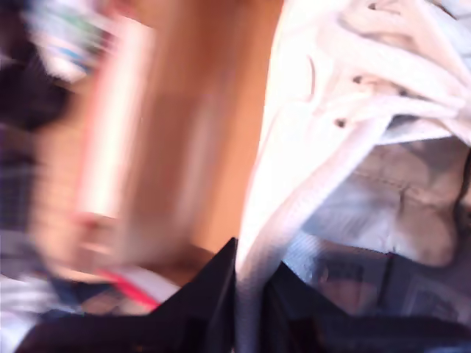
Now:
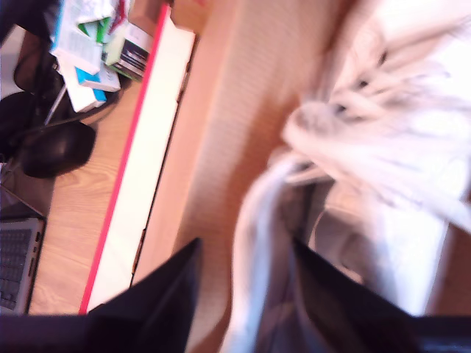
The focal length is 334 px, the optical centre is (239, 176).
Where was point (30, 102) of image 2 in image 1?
[20, 69]
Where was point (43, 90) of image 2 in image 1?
[32, 60]
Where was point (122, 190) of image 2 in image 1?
[104, 139]
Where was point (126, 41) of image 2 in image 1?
[103, 30]
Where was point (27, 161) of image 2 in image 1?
[24, 119]
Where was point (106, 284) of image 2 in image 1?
[96, 200]
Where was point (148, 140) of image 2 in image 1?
[121, 105]
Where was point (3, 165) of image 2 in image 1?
out of view
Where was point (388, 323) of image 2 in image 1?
on the gripper
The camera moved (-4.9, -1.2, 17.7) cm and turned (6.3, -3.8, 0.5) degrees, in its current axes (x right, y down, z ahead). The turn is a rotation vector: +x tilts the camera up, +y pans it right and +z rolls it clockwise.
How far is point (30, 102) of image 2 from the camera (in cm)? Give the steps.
Same point in image 1: (20, 69)
Lens distortion: small
Without the rotation = (20, 69) rotated by (-6.3, 3.8, -0.5) degrees = (55, 113)
Shift in x = 55 - 30 = 25 px
Pixels from centre = 55 - 239 = -184 px
Depth = (focal length * move right - pixels from centre * move ahead) / shift = (334 * (-4.9) - (-184) * 17.7) / 25 = (-1636.6 - (-3256.8)) / 25 = 1620.2 / 25 = 64.8 cm
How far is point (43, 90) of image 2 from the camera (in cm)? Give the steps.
Same point in image 1: (32, 60)
Lens distortion: small
Without the rotation = (32, 60) rotated by (-6.3, 3.8, -0.5) degrees = (66, 105)
Shift in x = 66 - 43 = 23 px
Pixels from centre = 66 - 239 = -173 px
Depth = (focal length * move right - pixels from centre * move ahead) / shift = (334 * (-4.9) - (-173) * 17.7) / 23 = (-1636.6 - (-3062.1)) / 23 = 1425.5 / 23 = 62.0 cm
